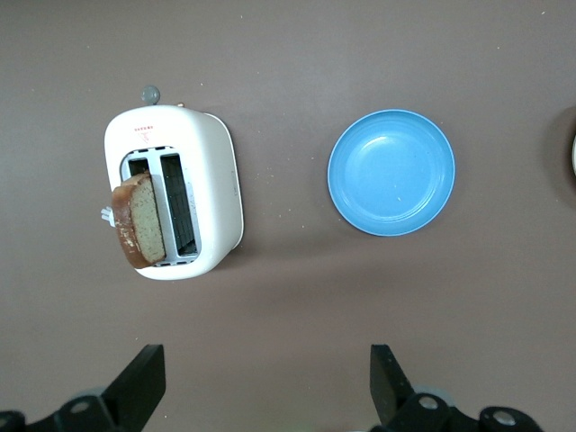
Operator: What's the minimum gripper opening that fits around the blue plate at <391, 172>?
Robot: Around 19.9 centimeters across.
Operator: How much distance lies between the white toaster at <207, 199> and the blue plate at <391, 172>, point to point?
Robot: roughly 30.2 centimeters
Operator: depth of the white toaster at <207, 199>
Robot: The camera is 43.7 centimeters from the white toaster at <207, 199>.
